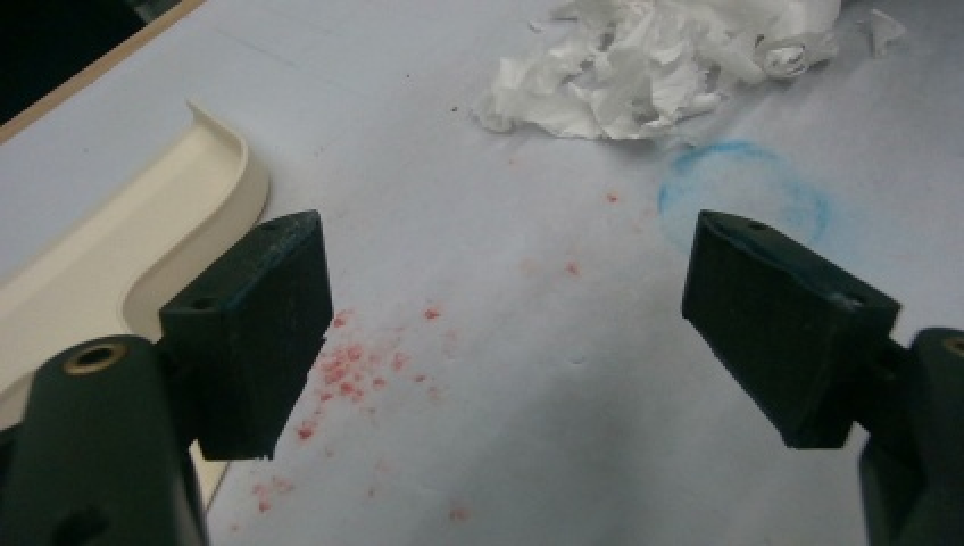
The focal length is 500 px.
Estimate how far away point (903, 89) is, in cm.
15.3
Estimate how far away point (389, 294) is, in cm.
16.4
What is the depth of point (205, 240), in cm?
18.4
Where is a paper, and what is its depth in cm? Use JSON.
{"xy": [646, 55], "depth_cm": 16.4}
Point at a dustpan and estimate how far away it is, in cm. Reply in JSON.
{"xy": [126, 251], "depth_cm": 21.5}
